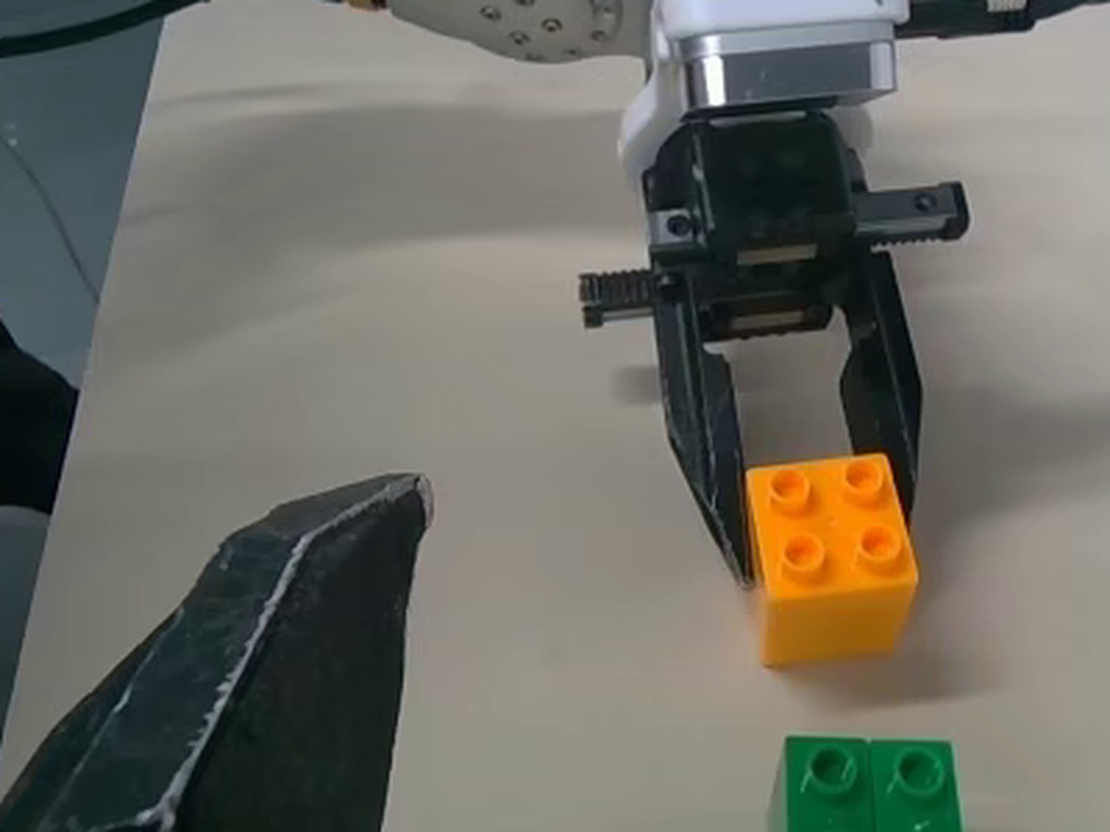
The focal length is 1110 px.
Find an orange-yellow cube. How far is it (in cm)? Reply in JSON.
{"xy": [830, 530], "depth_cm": 22.4}
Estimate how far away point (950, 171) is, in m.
0.357
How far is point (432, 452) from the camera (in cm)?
27.5
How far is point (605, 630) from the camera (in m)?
0.244
